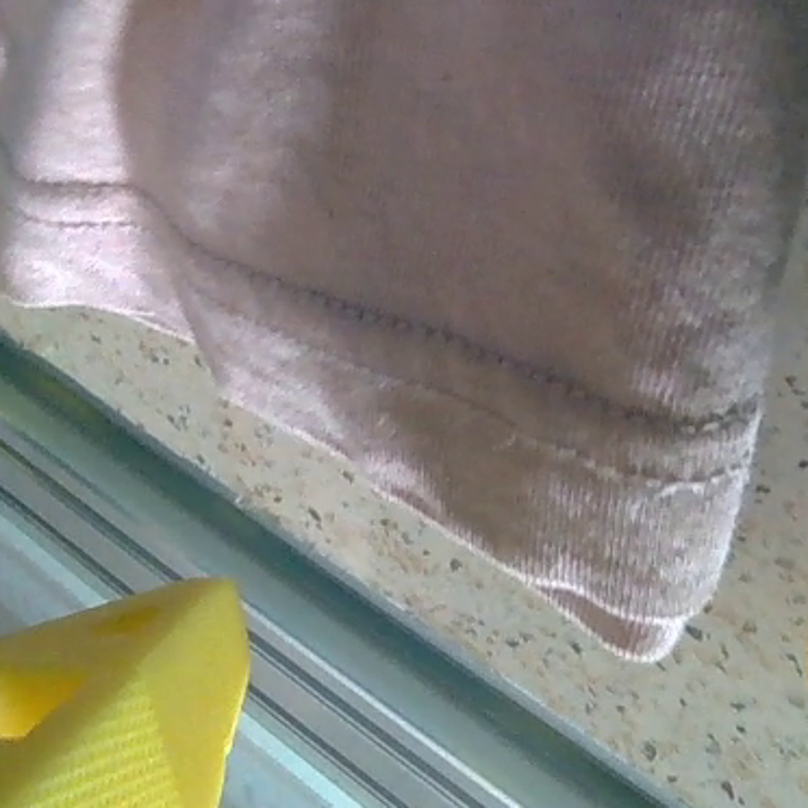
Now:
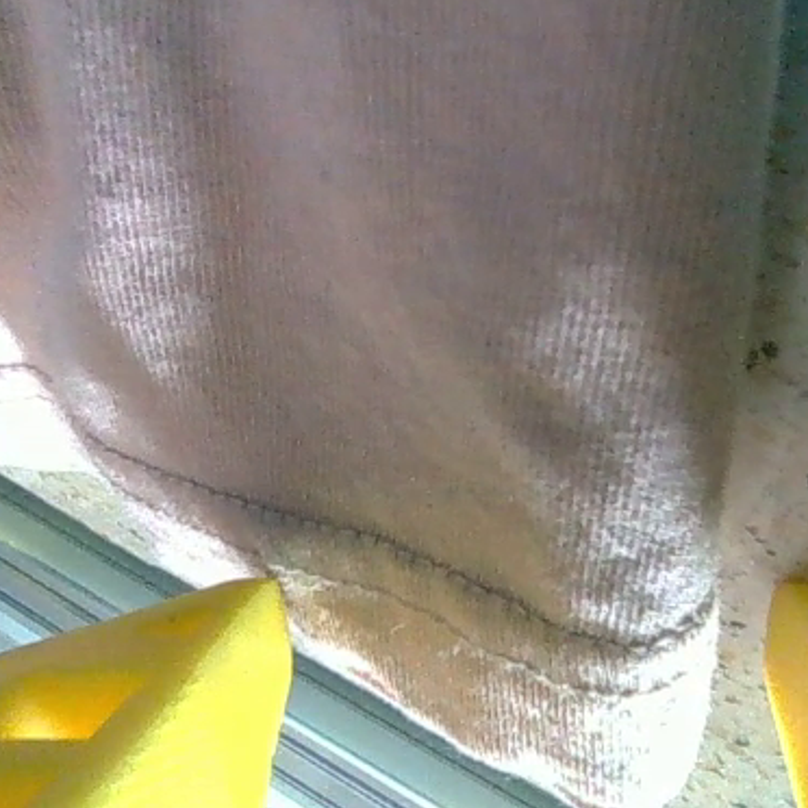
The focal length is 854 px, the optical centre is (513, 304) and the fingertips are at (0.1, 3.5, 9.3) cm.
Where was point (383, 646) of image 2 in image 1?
[435, 451]
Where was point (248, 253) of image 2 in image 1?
[378, 44]
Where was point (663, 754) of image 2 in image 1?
[691, 561]
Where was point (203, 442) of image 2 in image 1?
[298, 238]
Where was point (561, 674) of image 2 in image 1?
[611, 456]
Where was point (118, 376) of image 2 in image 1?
[233, 166]
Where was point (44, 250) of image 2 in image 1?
[186, 42]
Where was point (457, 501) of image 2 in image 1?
[534, 283]
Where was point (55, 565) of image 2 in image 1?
[76, 465]
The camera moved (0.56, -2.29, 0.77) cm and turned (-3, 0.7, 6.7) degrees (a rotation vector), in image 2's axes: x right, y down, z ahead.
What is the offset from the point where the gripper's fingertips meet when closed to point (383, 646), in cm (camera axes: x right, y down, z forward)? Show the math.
Match in image 1: (435, 451)
Lens distortion: small
Corrected for the turn = (435, 451) rotated by (3, -0.7, -6.7) degrees = (440, 414)
Shift in y = 414 - 646 = -232 px
Pixels from centre = 414 - 304 = 110 px
Depth = (focal length * move down - pixels from centre * move ahead) / shift = (854 * (-2.29) - 110 * 0.77) / (-232) = (-1955.66 - 84.7) / (-232) = -2040.36 / (-232) = 8.8 cm
Right of the camera = (x - centre x) * depth / focal length = (383 - 513) * 8.8 / 854 = -1.3 cm
Down from the camera = (y - centre y) * depth / focal length = (646 - 304) * 8.8 / 854 = 3.5 cm
Offset = (right, down, depth) - fingertips = (-1.3, 3.5, 8.8) - (0.1, 3.5, 9.3) = (-1.4, 0.0, -0.5) cm
Between the fingers? yes
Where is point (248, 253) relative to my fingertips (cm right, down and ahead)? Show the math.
Match in image 1: (378, 44)
Lens distortion: small
Corrected for the turn = (378, 44) rotated by (3, -0.7, -6.7) degrees = (332, 12)
Shift in y = 12 - 253 = -241 px
Pixels from centre = 12 - 304 = -292 px
Depth = (focal length * move down - pixels from centre * move ahead) / shift = (854 * (-2.29) - (-292) * 0.77) / (-241) = (-1955.66 - (-224.84)) / (-241) = -1730.82 / (-241) = 7.2 cm
Right of the camera = (x - centre x) * depth / focal length = (248 - 513) * 7.2 / 854 = -2.2 cm
Down from the camera = (y - centre y) * depth / focal length = (253 - 304) * 7.2 / 854 = -0.4 cm
Offset = (right, down, depth) - fingertips = (-2.2, -0.4, 7.2) - (0.1, 3.5, 9.3) = (-2.3, -3.9, -2.1) cm
Between the fingers? no
